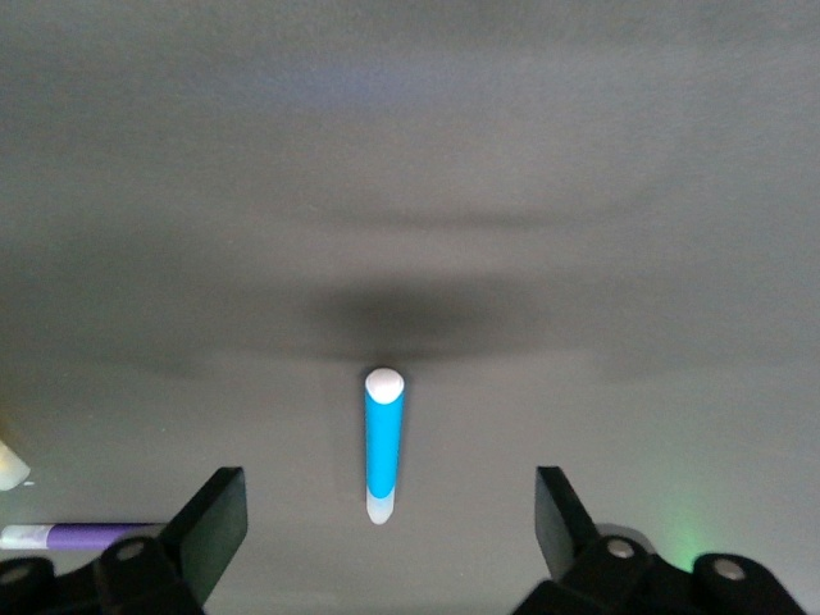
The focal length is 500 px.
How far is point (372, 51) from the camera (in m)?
0.116
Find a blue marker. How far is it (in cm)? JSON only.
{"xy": [383, 445], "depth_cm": 22.0}
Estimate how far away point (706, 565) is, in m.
0.096
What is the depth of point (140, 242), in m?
0.160
